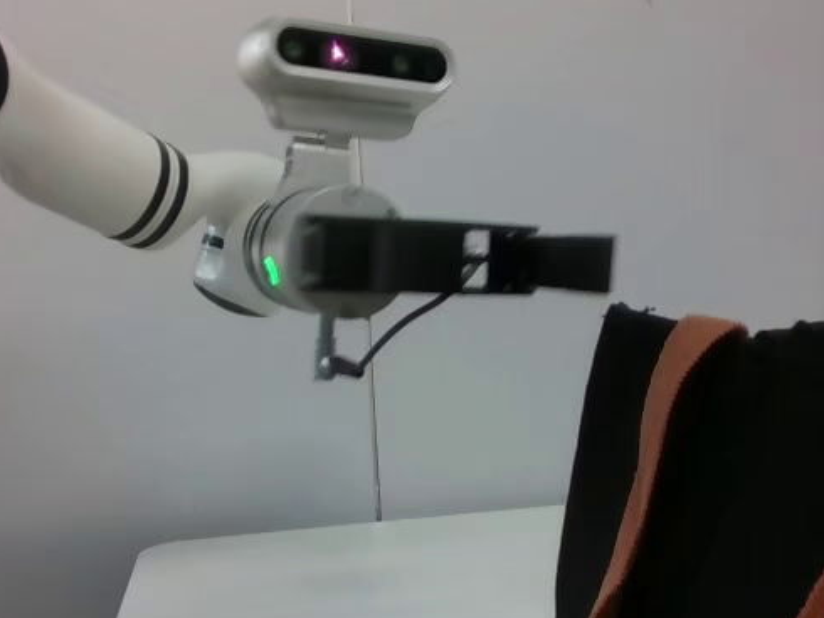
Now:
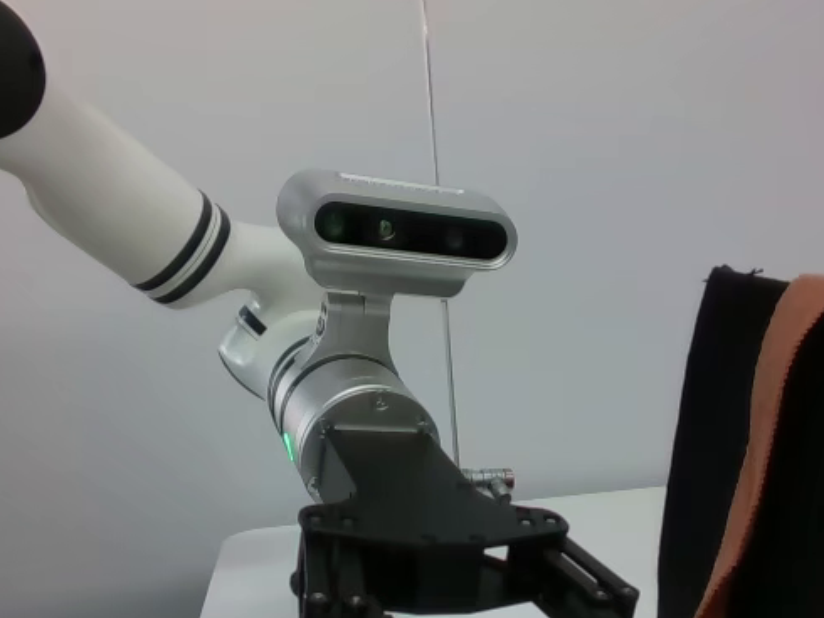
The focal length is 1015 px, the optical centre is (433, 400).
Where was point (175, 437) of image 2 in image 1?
[93, 447]
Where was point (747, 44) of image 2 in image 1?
[663, 80]
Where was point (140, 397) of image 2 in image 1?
[58, 406]
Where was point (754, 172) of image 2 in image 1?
[667, 202]
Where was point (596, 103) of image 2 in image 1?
[518, 130]
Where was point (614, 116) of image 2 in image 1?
[536, 144]
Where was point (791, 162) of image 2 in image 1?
[702, 194]
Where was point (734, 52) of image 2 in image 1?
[650, 87]
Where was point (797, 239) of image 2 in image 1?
[707, 268]
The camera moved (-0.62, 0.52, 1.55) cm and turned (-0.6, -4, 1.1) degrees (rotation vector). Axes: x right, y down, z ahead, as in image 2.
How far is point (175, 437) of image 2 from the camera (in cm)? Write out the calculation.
In image 1: (93, 447)
Lens distortion: small
With the camera's turn undone = (93, 447) rotated by (0.6, 4, -1.1) degrees = (171, 441)
Shift in x = 171 - 175 = -4 px, too small to triangulate
Depth by eye ≈ 83.7 cm
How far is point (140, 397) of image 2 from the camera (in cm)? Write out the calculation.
In image 1: (58, 406)
Lens distortion: small
With the camera's turn undone = (58, 406) rotated by (0.6, 4, -1.1) degrees = (137, 402)
Shift in y = 402 - 397 = 5 px, too small to triangulate
Depth by eye ≈ 82.9 cm
